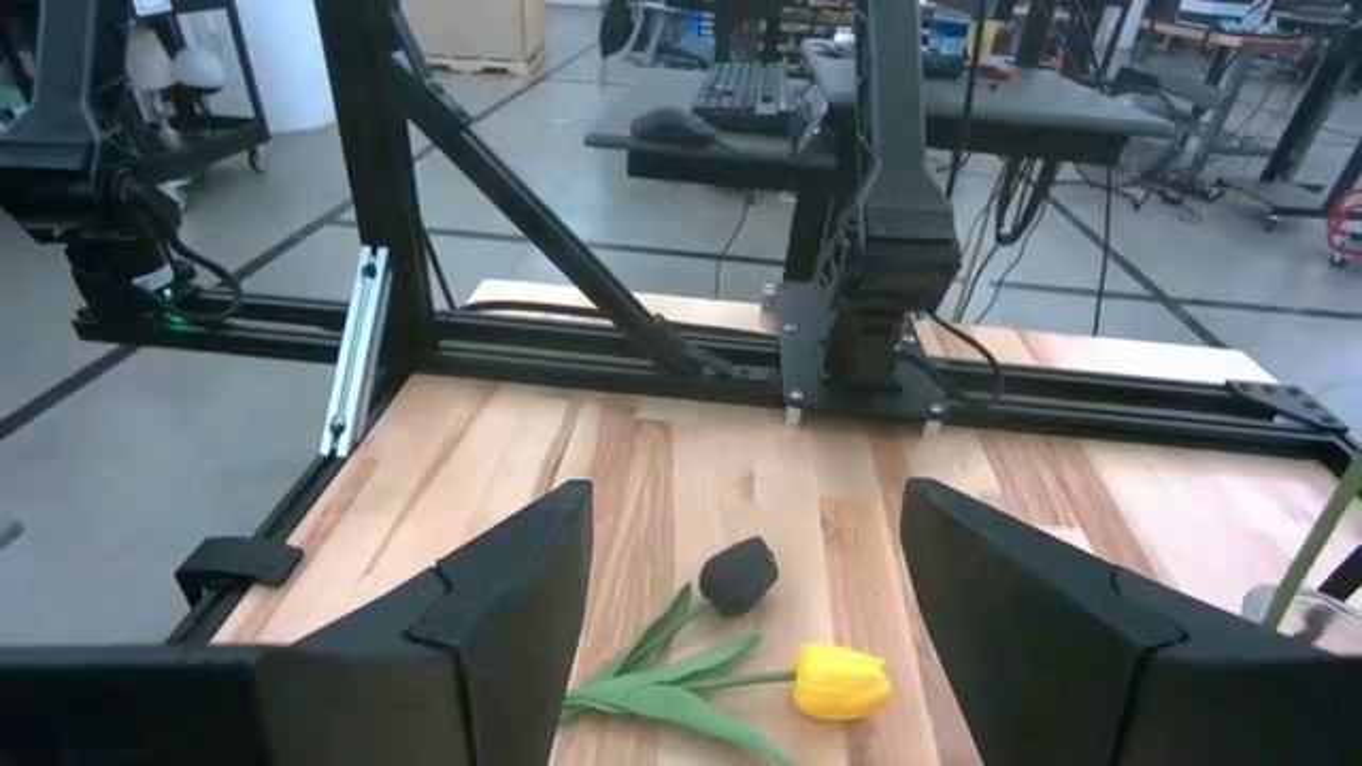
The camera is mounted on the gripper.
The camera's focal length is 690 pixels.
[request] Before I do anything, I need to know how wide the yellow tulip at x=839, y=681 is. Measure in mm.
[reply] 44 millimetres
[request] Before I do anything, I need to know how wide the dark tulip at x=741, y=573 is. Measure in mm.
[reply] 45 millimetres
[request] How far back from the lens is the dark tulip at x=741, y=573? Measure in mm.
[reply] 372 millimetres
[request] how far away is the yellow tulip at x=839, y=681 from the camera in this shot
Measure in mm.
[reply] 319 millimetres
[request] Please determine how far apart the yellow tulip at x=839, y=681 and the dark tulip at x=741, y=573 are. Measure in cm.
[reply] 7.6 centimetres
